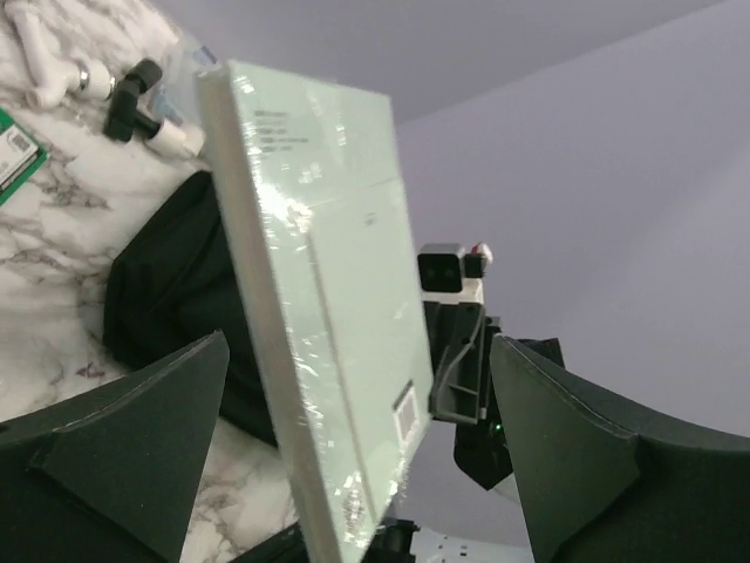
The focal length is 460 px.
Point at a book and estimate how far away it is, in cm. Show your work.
Pixel: (329, 305)
Edges: (288, 73), (375, 528)
Apparent span = sqrt((375 - 288)^2 + (528 - 73)^2) = 463 px
Real span: about 21.1 cm
Distance from the camera = focal length * real span / apparent span = 460 * 21.1 / 463 = 21.0 cm
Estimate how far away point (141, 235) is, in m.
0.47
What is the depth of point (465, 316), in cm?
38.4
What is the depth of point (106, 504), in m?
0.08
